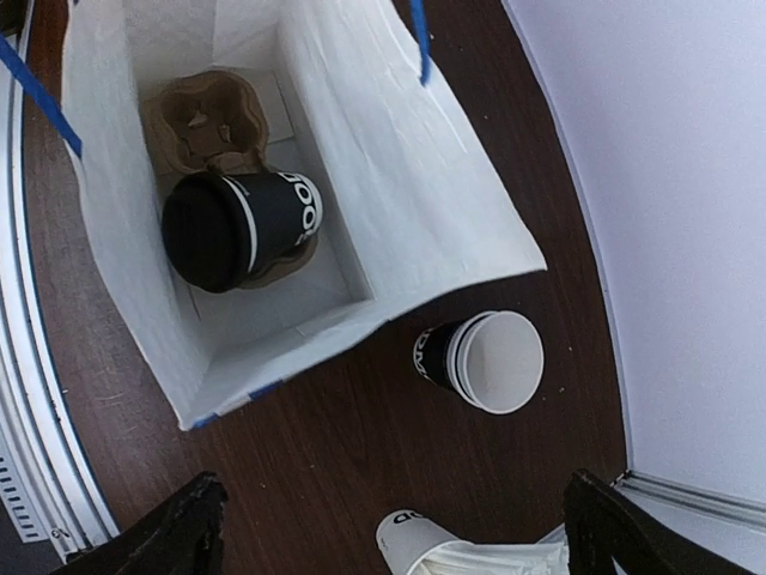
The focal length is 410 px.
[INFO] L/R offset from the jaws to the takeout coffee at <228, 224> (metres; use signs: + is left): 0.108
[INFO] Up or down in image to aim the gripper at the takeout coffee at <228, 224>: up
